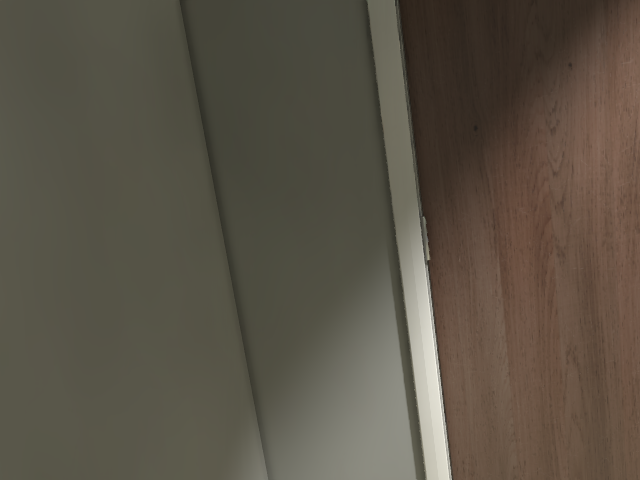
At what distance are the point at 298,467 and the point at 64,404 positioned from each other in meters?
0.840

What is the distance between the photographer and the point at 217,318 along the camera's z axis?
974mm

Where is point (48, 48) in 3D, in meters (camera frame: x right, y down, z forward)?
(-0.262, -0.185, 0.516)

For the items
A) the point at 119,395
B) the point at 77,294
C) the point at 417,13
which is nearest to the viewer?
the point at 77,294

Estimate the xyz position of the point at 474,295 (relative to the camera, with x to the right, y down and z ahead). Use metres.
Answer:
(0.320, 0.115, 1.107)

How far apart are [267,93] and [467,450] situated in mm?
871

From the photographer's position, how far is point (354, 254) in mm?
1098

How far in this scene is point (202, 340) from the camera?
0.868 m

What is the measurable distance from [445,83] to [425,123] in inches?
3.27

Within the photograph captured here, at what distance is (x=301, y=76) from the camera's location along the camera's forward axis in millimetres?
1033

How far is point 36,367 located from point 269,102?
0.730 metres

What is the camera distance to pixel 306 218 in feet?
3.565

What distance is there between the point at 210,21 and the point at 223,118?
181mm

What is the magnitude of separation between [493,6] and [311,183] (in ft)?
1.558

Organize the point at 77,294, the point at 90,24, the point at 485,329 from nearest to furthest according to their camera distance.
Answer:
the point at 77,294 < the point at 90,24 < the point at 485,329

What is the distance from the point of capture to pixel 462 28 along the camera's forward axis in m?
1.007

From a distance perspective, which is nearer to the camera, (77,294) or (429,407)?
(77,294)

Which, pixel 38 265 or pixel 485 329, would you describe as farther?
pixel 485 329

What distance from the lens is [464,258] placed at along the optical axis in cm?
109.3

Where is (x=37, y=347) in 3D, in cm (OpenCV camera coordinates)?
(-23.0, 8.7, 43.5)

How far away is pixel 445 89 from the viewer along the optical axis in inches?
40.55

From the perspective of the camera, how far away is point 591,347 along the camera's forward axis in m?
1.120
